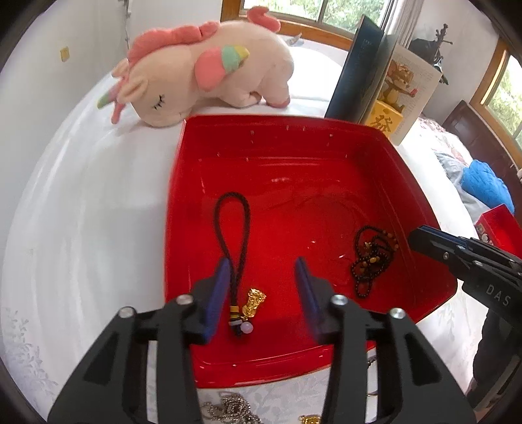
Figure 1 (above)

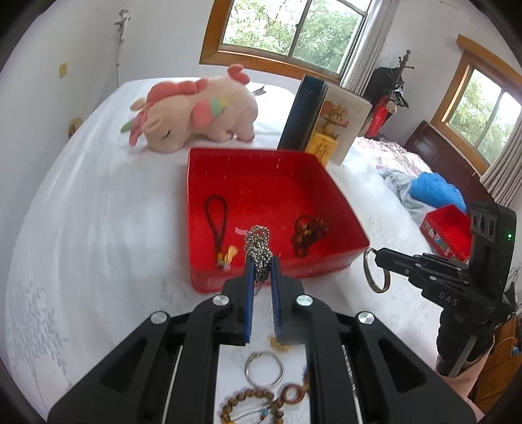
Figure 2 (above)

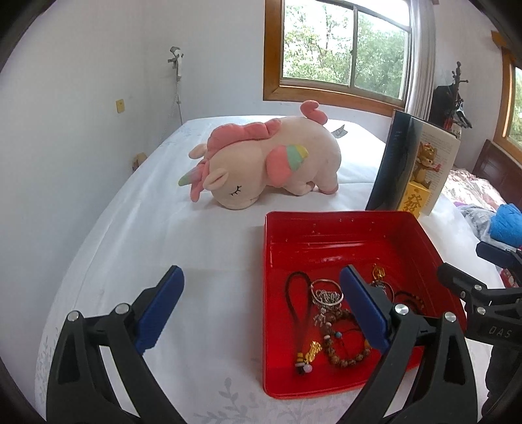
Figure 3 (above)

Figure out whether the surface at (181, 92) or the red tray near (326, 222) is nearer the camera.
The red tray near (326, 222).

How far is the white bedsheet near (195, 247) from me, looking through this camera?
Approximately 30.9 centimetres.

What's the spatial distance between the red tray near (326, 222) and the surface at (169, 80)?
Approximately 164.7 centimetres.

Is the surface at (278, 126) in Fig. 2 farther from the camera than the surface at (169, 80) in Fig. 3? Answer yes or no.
No.

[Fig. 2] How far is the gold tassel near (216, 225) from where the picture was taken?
Approximately 30.6 centimetres.

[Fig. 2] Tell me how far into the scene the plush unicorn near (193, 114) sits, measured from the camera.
Approximately 33.7 centimetres.

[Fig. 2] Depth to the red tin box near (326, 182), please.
Approximately 36.3 centimetres.

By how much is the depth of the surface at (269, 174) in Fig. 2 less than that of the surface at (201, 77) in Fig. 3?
86.1 centimetres.

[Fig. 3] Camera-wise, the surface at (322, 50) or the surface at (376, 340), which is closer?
The surface at (376, 340).

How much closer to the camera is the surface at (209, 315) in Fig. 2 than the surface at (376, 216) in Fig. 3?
21.3 centimetres.

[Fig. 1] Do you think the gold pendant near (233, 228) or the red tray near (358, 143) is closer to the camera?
The gold pendant.

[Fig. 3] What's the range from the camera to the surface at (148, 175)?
Approximately 50.0 centimetres.

